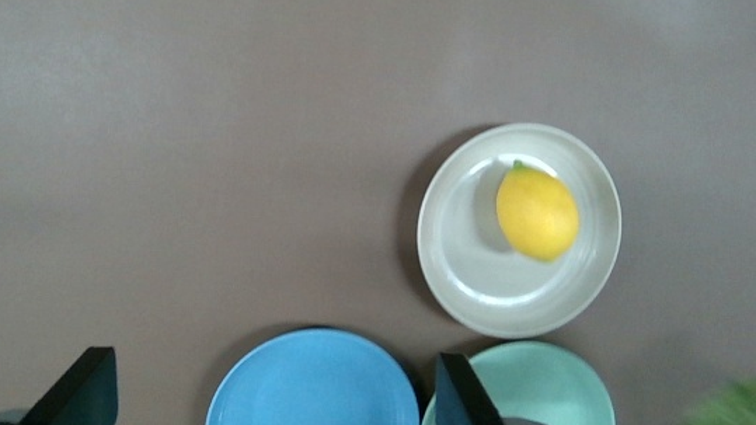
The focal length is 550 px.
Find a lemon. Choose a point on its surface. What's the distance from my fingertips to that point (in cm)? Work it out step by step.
Where the fingertips would meet: pixel (277, 378), depth: about 16.4 cm
Lemon: pixel (536, 205), depth: about 45.6 cm
Forward = object depth - fingertip depth = 45.6 - 16.4 = 29.2 cm
Right of the fingertips: about 19.9 cm
Down from the fingertips: about -3.5 cm
Total distance = sqrt(forward^2 + right^2 + down^2) = sqrt(29.2^2 + 19.9^2 + (-3.5)^2) = 35.5 cm
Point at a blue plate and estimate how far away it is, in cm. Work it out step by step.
Location: (314, 415)
Edge pixels: (208, 415), (418, 415)
Size in the image = 418 - 208 = 210 px
Real size: about 19.5 cm
Depth = focal length * real size / size in the image = 550 * 19.5 / 210 = 51.1 cm
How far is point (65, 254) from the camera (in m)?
0.48
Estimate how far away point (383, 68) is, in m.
0.50
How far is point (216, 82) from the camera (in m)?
0.48
